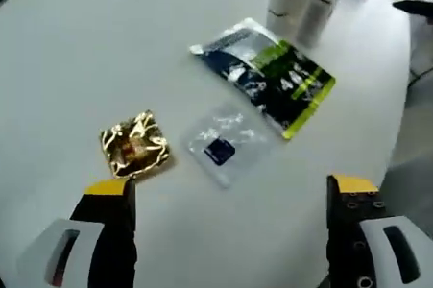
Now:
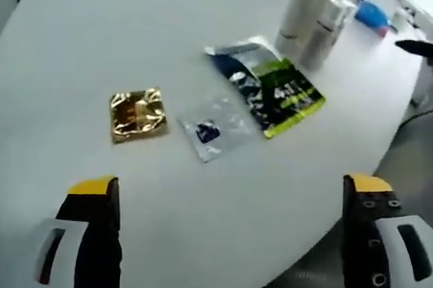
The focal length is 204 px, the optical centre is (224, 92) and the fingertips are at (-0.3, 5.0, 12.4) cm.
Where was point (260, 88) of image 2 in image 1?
[264, 82]
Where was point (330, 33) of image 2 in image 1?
[328, 5]
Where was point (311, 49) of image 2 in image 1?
[308, 25]
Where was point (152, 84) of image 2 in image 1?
[142, 109]
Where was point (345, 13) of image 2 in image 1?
out of view
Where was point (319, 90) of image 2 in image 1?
[326, 70]
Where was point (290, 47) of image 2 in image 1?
[283, 26]
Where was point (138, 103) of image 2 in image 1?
[132, 135]
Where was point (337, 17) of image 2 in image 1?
out of view
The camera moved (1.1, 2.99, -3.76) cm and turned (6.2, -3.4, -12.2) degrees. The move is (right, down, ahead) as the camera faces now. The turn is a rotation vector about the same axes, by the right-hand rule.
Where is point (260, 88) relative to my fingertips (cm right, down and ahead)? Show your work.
In image 1: (264, 82)
Lens distortion: small
With the camera's turn undone = (264, 82) rotated by (-6.2, 3.4, 12.2) degrees = (276, 114)
Shift in y = 114 - 88 = 26 px
Pixels from centre = 114 - 92 = 22 px
Depth = (focal length × move down - pixels from centre × move ahead) / shift = (204 × 2.99 - 22 × (-3.76)) / 26 = (609.96 - (-82.72)) / 26 = 692.68 / 26 = 26.6 cm
Right of the camera ≈ 4.8 cm
Down from the camera ≈ -0.4 cm
From the fingertips = (right, down, depth) - fingertips = (4.8, -0.4, 26.6) - (-0.3, 5.0, 12.4) = (5.1, -5.4, 14.2) cm
Between the fingers? no
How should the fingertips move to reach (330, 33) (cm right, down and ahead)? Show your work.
In image 1: (328, 5)
Lens distortion: too large to triangulate
Depth by eye ≈ 25.4 cm
Right of the camera ≈ 15.2 cm
Down from the camera ≈ -8.4 cm
From the fingertips = (right, down, depth) - fingertips = (15.2, -8.4, 25.4) - (-0.3, 5.0, 12.4) = (15.5, -13.4, 13.0) cm
Between the fingers? no
